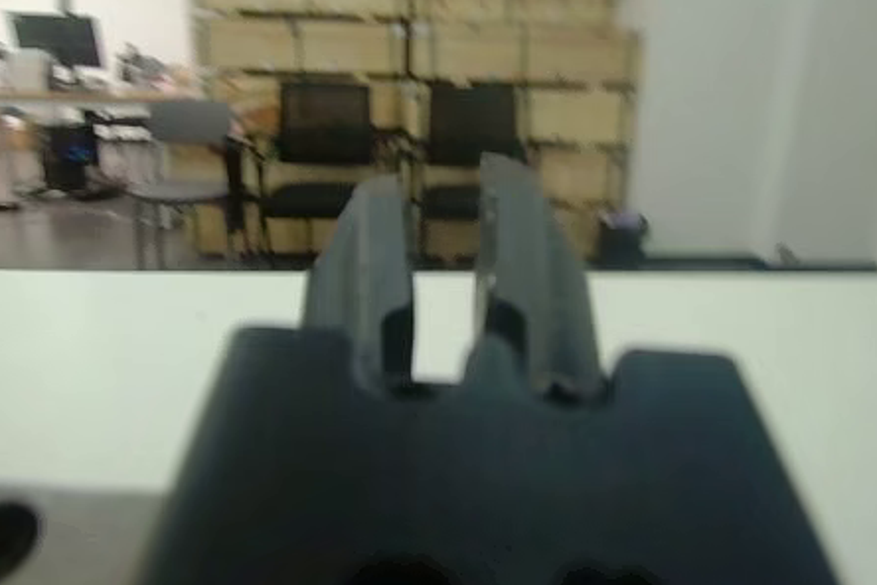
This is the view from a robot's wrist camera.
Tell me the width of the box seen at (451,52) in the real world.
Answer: Approx. 0.26m.
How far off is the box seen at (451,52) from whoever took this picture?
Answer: Approx. 2.72m.
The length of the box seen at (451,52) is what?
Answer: Approx. 0.51m.
